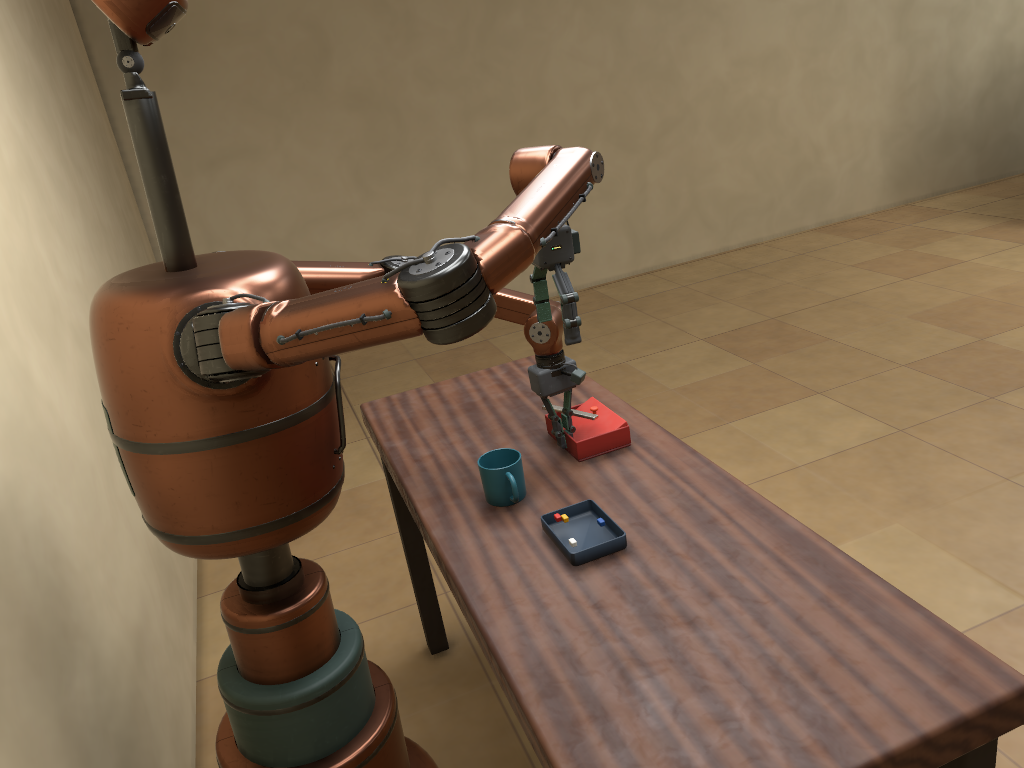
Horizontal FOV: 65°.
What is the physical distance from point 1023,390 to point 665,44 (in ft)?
11.37

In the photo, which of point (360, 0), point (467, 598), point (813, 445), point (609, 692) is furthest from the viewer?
point (360, 0)

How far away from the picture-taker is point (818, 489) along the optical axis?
119.86 inches

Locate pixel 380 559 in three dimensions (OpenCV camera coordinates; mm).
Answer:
(-504, 672, 3082)

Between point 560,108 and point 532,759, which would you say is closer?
point 532,759

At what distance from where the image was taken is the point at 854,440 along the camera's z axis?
3.34 metres

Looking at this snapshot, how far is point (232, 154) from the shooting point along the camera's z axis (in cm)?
494.6

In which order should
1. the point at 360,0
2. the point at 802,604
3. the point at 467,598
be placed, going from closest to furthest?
the point at 802,604, the point at 467,598, the point at 360,0

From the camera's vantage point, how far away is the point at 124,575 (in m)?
2.09

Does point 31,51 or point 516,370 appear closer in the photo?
point 516,370

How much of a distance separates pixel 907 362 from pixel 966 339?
41.3cm

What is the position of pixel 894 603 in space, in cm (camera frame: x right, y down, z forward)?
(56.8, 32.6, 119.3)

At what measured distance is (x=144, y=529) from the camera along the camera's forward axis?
2485 mm

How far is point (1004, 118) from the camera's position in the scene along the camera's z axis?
695.6 cm

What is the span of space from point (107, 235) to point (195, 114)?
1718 millimetres

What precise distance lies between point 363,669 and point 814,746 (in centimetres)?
96.5

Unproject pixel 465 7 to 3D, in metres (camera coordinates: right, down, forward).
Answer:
(-0.298, -2.413, 5.154)

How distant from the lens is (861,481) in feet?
10.00

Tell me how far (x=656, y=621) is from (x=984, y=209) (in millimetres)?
6386

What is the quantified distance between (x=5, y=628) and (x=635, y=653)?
0.99 meters

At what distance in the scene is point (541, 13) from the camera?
5.33m

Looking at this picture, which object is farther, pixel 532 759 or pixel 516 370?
pixel 516 370

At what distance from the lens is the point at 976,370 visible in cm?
375.2
